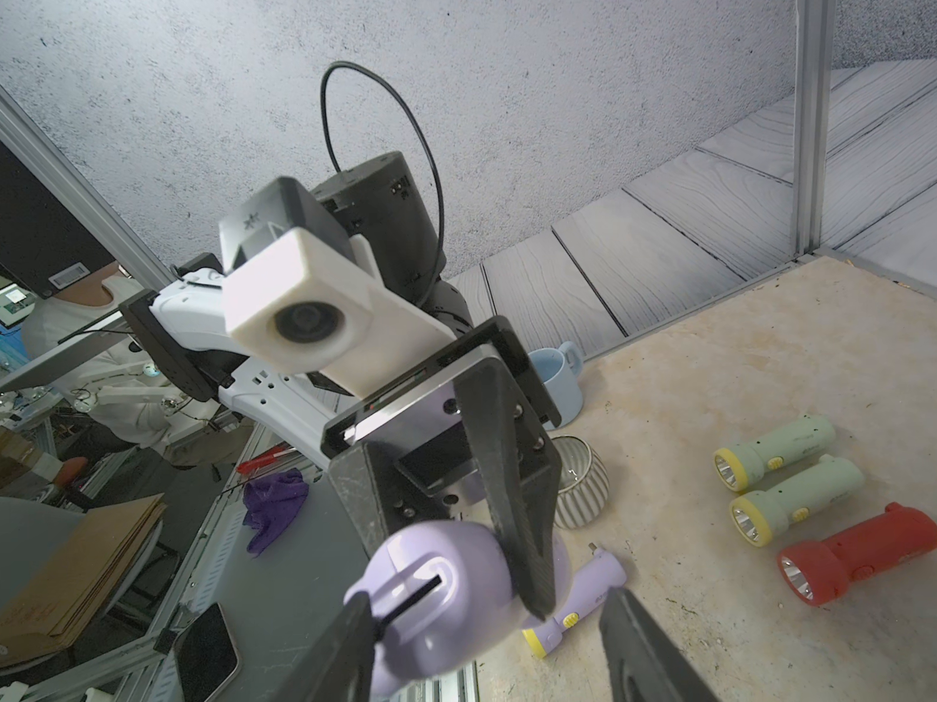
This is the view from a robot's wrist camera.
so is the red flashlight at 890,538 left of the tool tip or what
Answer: no
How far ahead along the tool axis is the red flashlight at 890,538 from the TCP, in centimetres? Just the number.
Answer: 17.9
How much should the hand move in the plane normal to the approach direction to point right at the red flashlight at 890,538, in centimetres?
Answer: right by 33.3; down by 17.6
